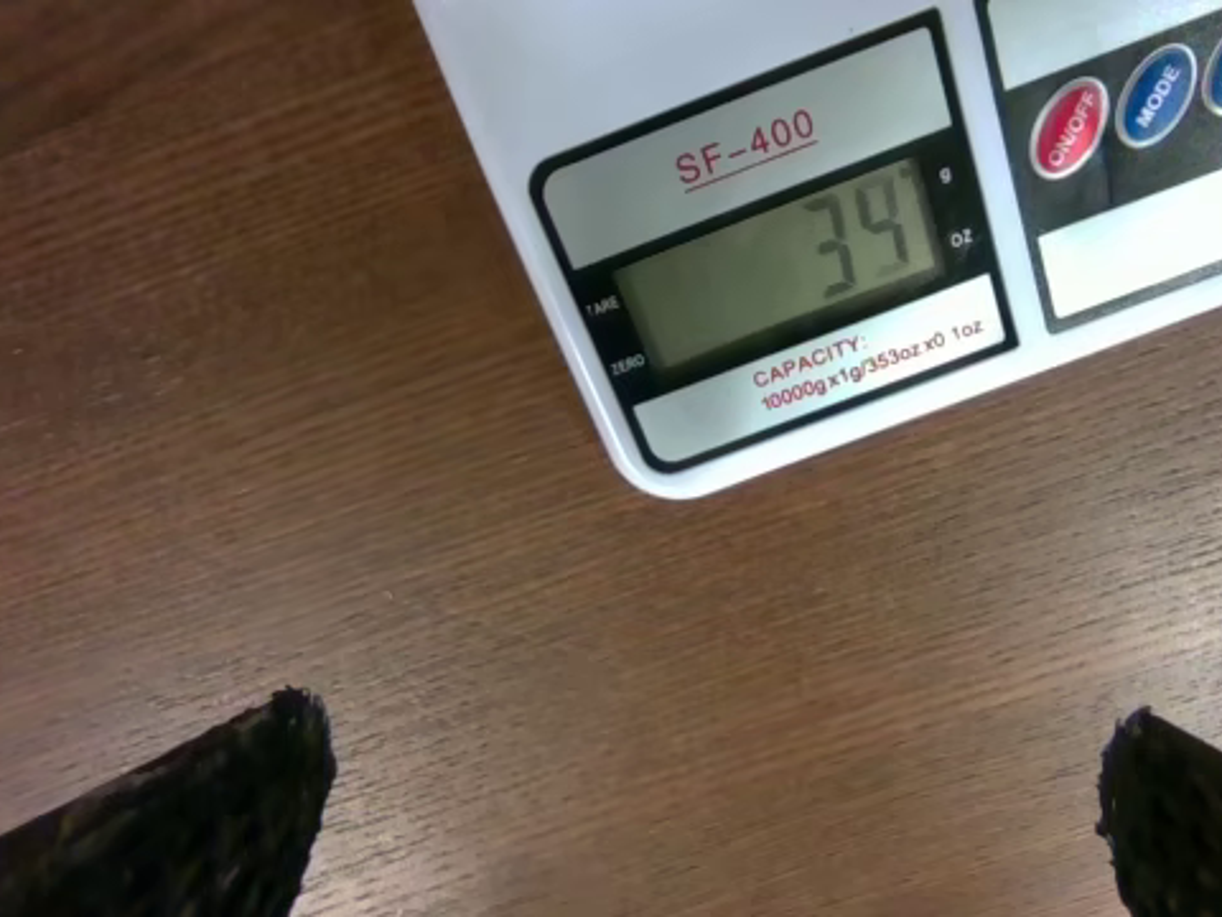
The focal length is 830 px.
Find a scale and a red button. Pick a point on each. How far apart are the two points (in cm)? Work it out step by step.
Scale: pixel (864, 202), depth ≈ 13.6 cm
Red button: pixel (1073, 118), depth ≈ 13.3 cm
Gap across the image ≈ 3.6 cm
Depth gap = 13.6 − 13.3 = 0.3 cm
Total distance = √(gap across the image² + depth gap²) = √(3.6² + 0.3²) = 3.6 cm
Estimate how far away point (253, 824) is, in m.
0.08
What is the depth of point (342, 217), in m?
0.15
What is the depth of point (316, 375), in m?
0.16
